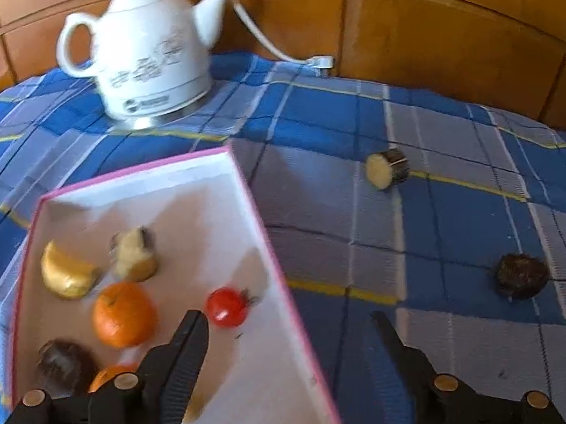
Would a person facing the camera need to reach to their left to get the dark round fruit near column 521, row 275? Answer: Yes.
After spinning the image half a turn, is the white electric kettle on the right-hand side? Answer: Yes.
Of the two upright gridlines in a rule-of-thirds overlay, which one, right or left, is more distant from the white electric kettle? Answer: Right.
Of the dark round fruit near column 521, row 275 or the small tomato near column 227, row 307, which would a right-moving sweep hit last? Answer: The dark round fruit.
